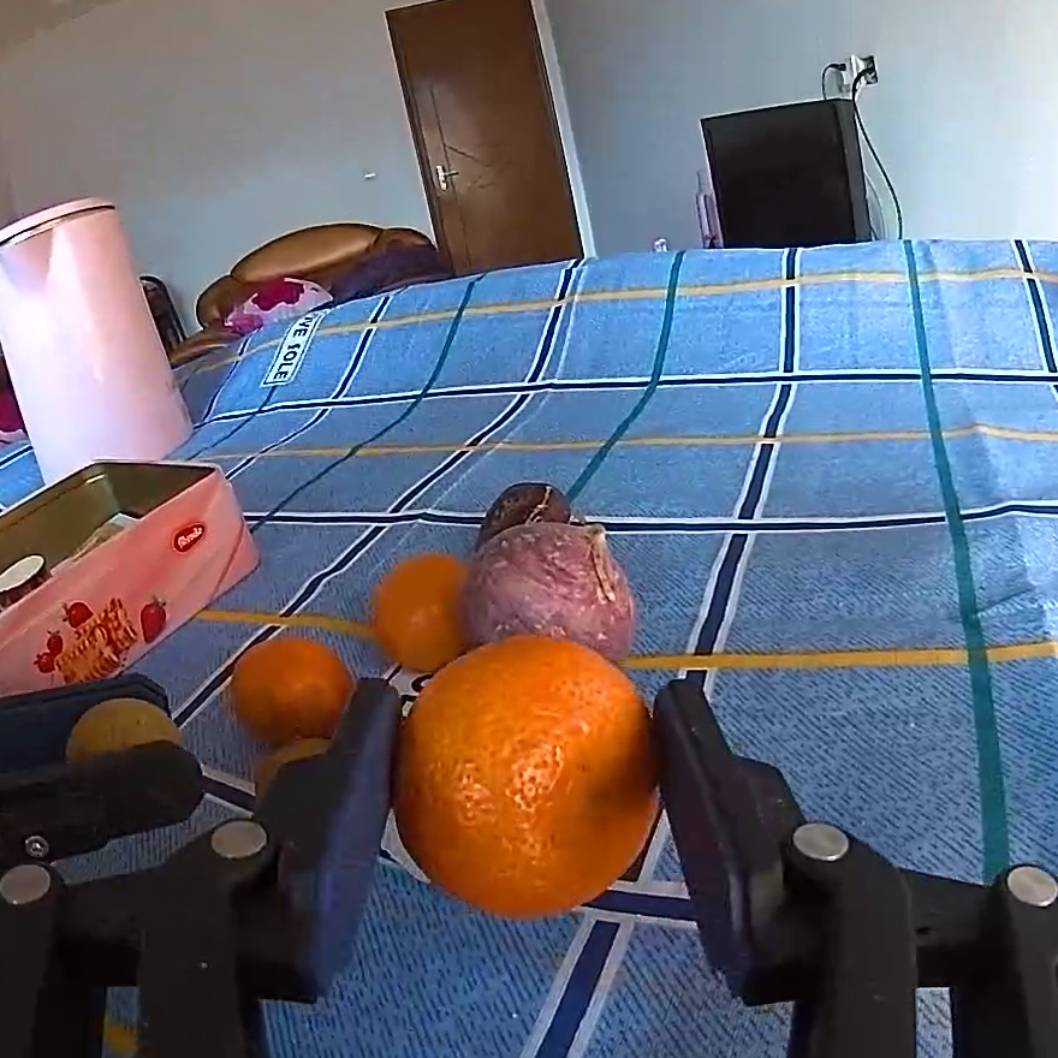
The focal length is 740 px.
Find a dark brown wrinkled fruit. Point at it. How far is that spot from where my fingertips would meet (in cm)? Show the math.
Where the fingertips would meet: pixel (528, 711), depth ≈ 12.9 cm
Dark brown wrinkled fruit: pixel (529, 500), depth ≈ 26.2 cm
Ahead = object depth - fingertip depth = 26.2 - 12.9 = 13.3 cm
Right of the fingertips ≈ 0.1 cm
Down from the fingertips ≈ -3.9 cm
Straight-line distance = sqrt(ahead^2 + right^2 + down^2) = sqrt(13.3^2 + 0.1^2 + (-3.9)^2) = 13.9 cm
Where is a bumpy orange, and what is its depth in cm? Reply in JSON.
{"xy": [523, 767], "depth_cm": 10.0}
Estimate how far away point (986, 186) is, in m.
1.173
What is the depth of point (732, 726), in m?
0.178
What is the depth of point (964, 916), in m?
0.064
